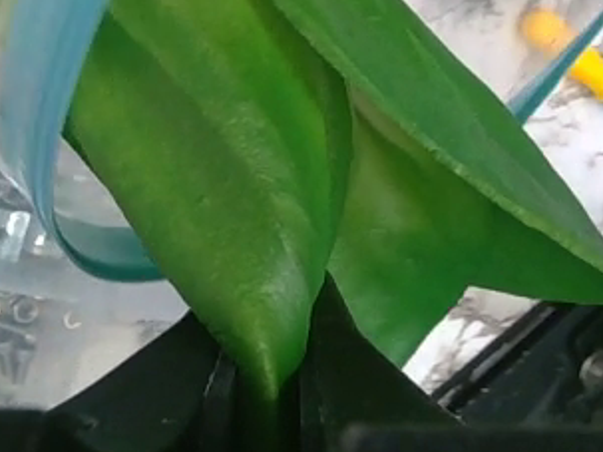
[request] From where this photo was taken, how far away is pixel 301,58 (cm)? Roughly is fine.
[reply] about 11 cm
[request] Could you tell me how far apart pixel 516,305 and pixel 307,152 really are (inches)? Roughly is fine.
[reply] about 15 in
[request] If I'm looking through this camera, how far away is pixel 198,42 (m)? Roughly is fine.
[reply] about 0.11 m
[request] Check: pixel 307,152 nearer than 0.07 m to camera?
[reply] no
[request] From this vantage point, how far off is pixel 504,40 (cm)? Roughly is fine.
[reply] about 41 cm
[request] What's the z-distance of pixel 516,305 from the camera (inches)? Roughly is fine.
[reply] about 19 in
